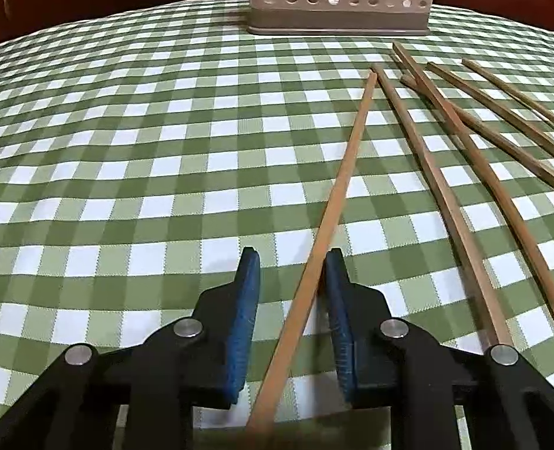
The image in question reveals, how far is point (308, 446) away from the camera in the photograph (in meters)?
0.092

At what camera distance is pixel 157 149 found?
0.180 metres

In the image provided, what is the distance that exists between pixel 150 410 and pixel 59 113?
224 mm

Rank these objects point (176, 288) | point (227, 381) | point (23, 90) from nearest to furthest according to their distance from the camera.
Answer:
point (227, 381)
point (176, 288)
point (23, 90)

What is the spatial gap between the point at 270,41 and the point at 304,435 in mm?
285

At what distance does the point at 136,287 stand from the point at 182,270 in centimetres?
1.9

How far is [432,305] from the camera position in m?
0.122

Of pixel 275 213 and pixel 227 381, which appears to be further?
pixel 275 213

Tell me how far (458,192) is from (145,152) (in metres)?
0.159

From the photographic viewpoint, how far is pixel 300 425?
0.097 meters

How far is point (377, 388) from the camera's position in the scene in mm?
66

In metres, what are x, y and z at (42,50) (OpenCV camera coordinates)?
(-0.258, -0.175, 0.296)

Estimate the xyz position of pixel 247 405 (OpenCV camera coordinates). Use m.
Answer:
(-0.009, 0.056, 0.102)

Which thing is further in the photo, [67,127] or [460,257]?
[67,127]

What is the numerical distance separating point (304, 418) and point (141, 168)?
5.33 inches

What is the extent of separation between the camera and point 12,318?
113 mm

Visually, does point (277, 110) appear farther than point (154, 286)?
Yes

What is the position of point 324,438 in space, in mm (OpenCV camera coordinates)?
(13, 64, 94)

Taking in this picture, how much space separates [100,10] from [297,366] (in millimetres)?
891

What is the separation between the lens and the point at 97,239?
140 mm

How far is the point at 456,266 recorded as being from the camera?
5.21 inches

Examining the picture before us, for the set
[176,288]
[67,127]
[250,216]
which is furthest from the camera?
[67,127]

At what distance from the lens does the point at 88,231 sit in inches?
5.61
